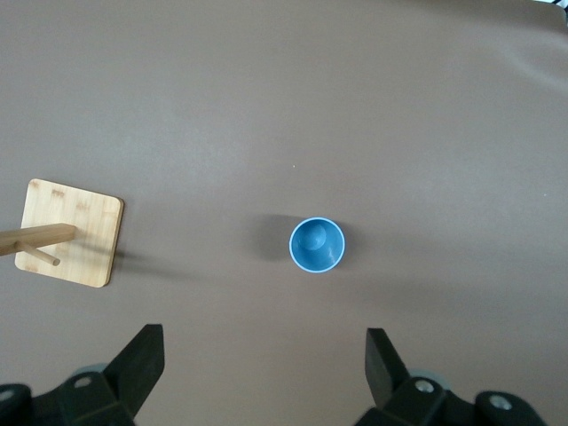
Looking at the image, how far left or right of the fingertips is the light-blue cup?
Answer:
2.4 inches right
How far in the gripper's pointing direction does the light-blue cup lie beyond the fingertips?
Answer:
about 16.6 inches
